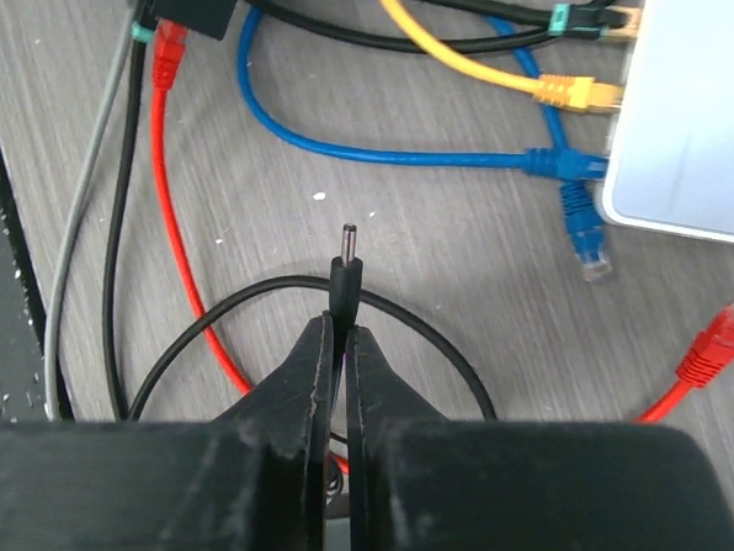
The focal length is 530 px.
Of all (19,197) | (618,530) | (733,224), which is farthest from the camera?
(19,197)

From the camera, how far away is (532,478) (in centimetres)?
3.3

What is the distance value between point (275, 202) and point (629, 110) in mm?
169

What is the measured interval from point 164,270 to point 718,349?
0.28 metres

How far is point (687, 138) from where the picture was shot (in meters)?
0.21

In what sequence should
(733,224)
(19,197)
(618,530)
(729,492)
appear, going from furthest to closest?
1. (19,197)
2. (729,492)
3. (733,224)
4. (618,530)

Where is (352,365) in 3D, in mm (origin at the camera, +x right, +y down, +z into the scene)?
(-3, 18, 110)

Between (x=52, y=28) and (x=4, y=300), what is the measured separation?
0.17 metres

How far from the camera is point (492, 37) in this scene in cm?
23.9

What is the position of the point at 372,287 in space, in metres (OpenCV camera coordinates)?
(0.002, 0.006, 0.270)

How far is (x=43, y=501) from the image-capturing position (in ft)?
0.10

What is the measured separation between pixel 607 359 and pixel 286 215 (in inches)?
6.73

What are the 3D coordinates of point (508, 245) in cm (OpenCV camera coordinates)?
(6.6, -1.4, 25.3)

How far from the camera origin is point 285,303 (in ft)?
0.93

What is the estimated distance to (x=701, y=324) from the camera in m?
0.24

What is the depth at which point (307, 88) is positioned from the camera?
272 millimetres

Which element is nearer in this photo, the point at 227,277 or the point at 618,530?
the point at 618,530

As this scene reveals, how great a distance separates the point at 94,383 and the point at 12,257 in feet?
0.32

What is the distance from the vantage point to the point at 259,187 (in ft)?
0.92

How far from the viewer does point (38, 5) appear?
1.012 ft

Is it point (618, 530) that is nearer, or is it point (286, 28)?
point (618, 530)

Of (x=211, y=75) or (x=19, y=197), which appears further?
(x=19, y=197)

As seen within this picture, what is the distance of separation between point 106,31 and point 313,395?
0.973 feet
